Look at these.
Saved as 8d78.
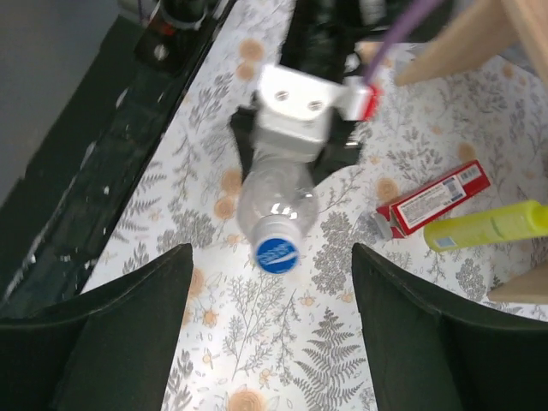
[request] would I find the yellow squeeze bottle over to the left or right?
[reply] right
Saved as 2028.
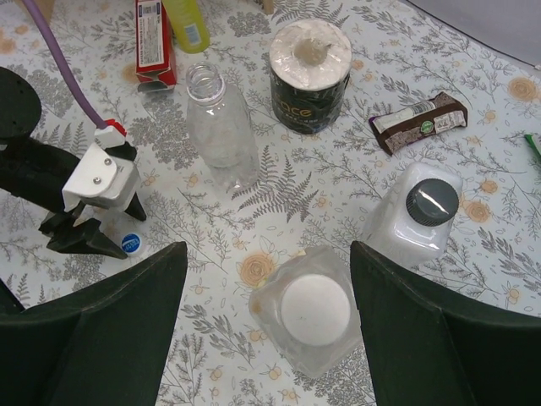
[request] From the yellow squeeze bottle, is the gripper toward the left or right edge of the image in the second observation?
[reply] right
